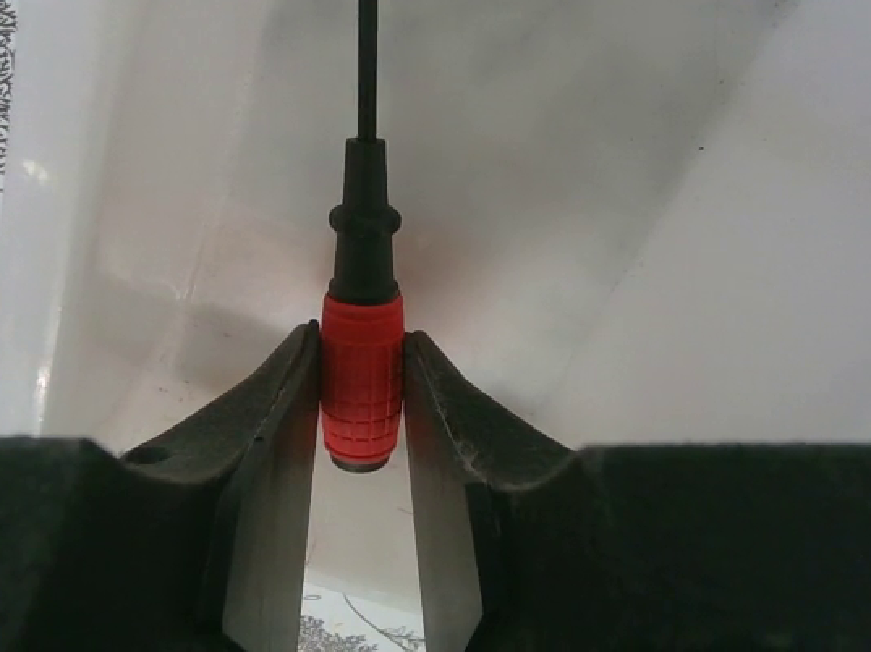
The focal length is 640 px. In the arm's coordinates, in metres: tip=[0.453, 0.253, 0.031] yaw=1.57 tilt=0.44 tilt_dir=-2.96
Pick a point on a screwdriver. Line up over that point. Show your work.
Screwdriver: pixel (361, 316)
Going straight down, the gripper lands at: (360, 342)
Error right in the picture ≈ 0.002 m
Error up in the picture ≈ 0.015 m
Picture right, in the arm's axes = (cos(yaw), sin(yaw)) = (cos(1.57), sin(1.57)) = (0.001, 1.000)
Picture up, in the arm's axes = (-sin(yaw), cos(yaw)) = (-1.000, 0.001)
Move = error right · picture right + error up · picture up = 0.002 · (0.001, 1.000) + 0.015 · (-1.000, 0.001) = (-0.015, 0.002) m
Target = tip + move = (0.453, 0.253) + (-0.015, 0.002) = (0.438, 0.255) m
Distance to move = √((-0.015)² + 0.002²) = 0.015 m
Already lined up (within 0.02 m)? 0.015 < 0.02, so yes
